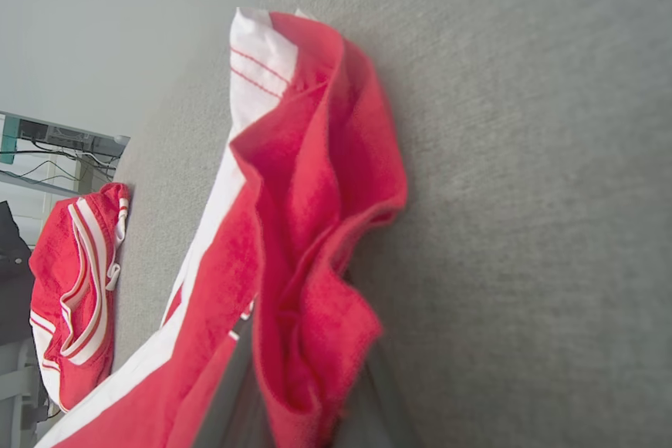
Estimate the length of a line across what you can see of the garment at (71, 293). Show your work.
Physical size ≈ 18.9 cm
Opposite edges: (60, 407), (82, 197)
Size in pixels = sqrt((82 - 60)^2 + (407 - 197)^2) = 211 px
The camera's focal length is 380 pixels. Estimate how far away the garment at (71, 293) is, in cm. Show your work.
Depth = focal length * physical size / size in pixels = 380 * 18.9 / 211 = 34.0 cm
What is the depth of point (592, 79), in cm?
6.0
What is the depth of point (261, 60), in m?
0.105
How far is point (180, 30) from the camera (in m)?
0.624
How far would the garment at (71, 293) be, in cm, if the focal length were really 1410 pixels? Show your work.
Depth = focal length * physical size / size in pixels = 1410 * 18.9 / 211 = 126.3 cm
